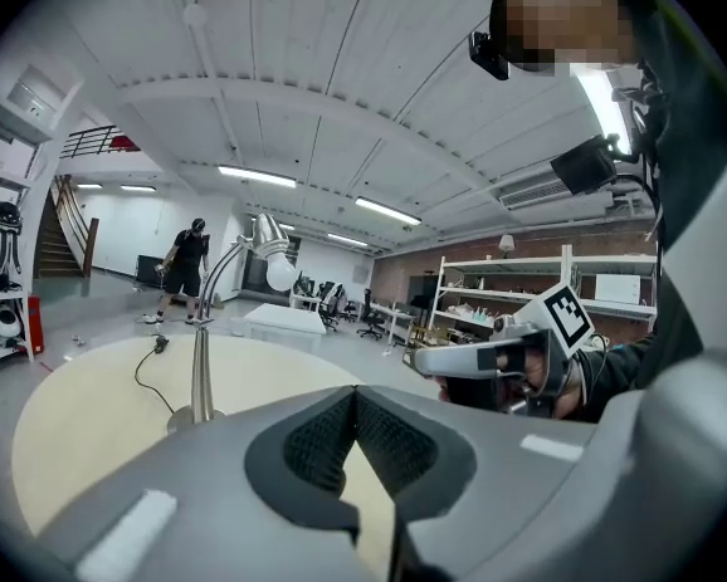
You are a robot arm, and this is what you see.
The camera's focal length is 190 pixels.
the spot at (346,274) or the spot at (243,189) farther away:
spot at (346,274)
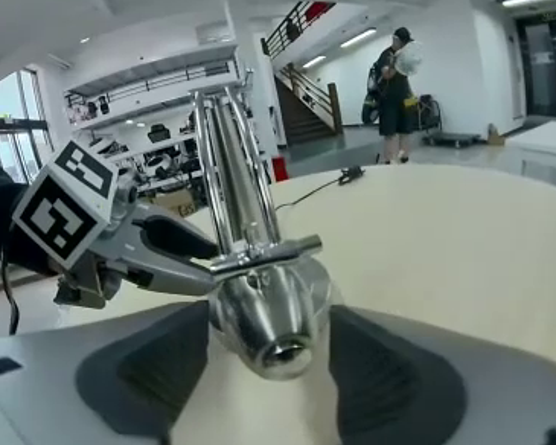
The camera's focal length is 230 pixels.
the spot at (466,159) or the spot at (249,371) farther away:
spot at (466,159)
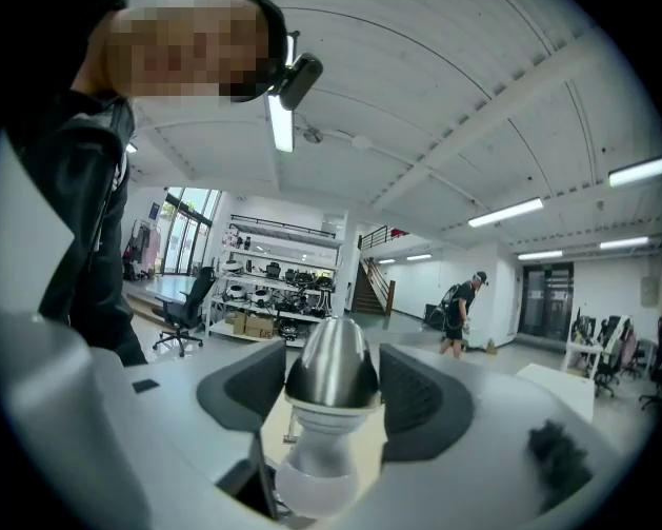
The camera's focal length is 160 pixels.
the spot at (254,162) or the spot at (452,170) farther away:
spot at (254,162)
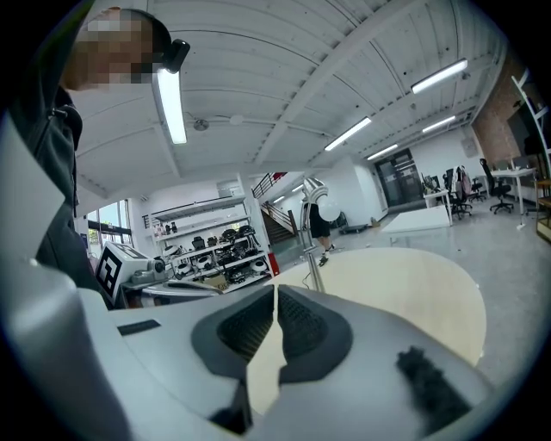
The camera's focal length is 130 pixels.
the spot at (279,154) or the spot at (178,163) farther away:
spot at (279,154)
